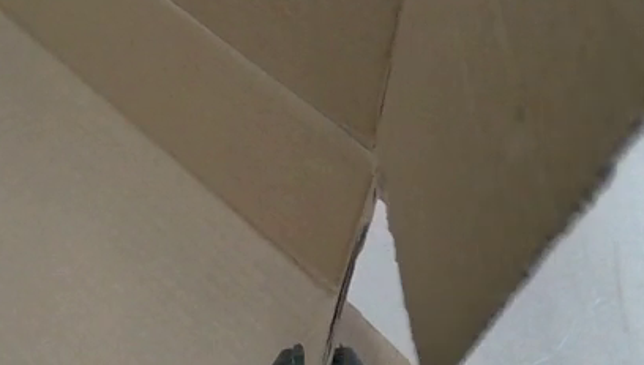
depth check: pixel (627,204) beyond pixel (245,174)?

yes

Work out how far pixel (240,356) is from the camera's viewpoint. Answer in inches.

9.0

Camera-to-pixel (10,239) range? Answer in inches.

9.2

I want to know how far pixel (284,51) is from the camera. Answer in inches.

6.5

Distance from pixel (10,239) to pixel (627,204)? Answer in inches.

9.7

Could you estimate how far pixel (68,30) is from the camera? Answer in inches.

9.4

